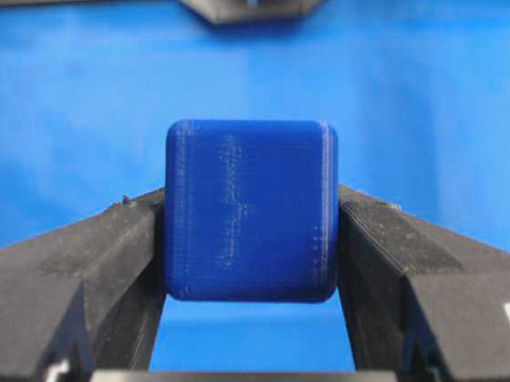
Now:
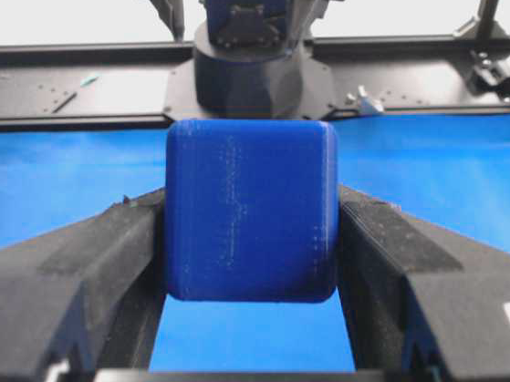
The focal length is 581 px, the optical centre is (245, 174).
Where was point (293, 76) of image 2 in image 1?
out of view
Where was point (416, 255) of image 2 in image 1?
on the gripper
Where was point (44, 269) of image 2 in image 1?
on the gripper
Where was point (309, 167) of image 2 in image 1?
moved
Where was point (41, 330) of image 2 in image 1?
on the gripper
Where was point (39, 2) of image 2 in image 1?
out of view
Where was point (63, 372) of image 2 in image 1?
on the gripper
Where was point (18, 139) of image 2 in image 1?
out of view
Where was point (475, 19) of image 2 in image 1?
out of view
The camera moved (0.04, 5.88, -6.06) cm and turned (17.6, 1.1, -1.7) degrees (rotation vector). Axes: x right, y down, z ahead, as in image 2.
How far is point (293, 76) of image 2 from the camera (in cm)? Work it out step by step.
Match in image 1: out of view, so can't triangulate
Estimated depth ~ 63.9 cm
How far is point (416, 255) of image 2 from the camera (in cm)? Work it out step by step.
Match in image 1: it moves with the camera, so can't triangulate
Estimated depth ~ 10.2 cm
